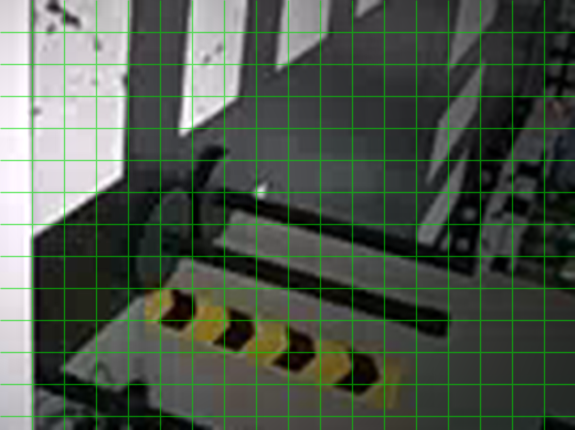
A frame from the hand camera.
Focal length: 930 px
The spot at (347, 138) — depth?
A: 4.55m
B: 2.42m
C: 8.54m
A
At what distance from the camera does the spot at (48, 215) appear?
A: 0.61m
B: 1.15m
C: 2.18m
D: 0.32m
C
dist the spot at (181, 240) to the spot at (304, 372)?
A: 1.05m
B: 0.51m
B
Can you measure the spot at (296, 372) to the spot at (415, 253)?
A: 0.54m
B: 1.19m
A
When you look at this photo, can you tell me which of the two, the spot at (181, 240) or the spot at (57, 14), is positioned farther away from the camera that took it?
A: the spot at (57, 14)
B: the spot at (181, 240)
B
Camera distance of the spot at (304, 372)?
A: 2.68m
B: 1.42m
A
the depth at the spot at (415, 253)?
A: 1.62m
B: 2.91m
B
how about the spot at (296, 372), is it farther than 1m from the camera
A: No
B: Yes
B
